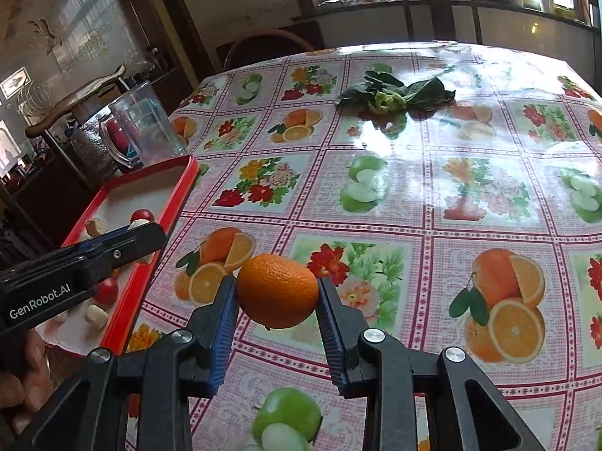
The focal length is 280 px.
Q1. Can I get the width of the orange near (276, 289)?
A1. It measures about 0.033 meters.

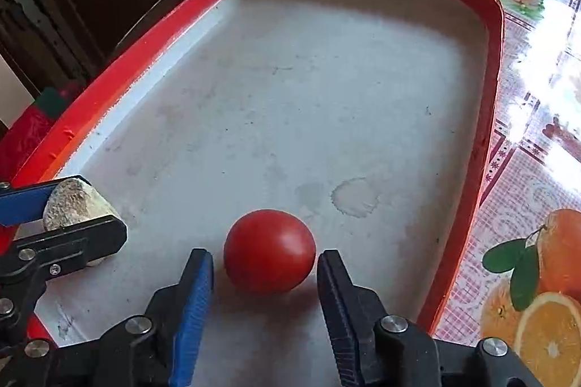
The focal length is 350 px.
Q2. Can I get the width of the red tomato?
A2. It measures about 0.031 meters.

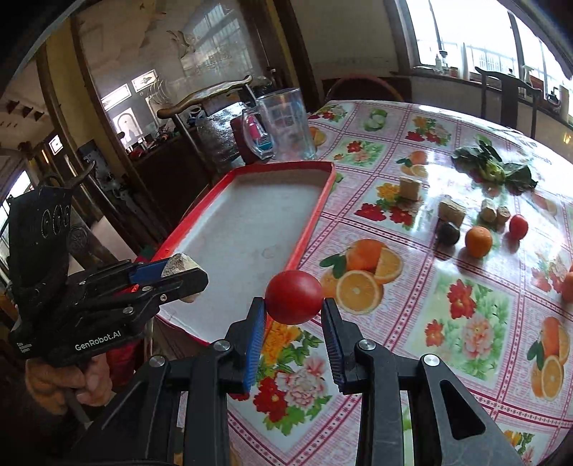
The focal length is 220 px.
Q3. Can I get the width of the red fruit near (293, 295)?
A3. It measures about 0.031 meters.

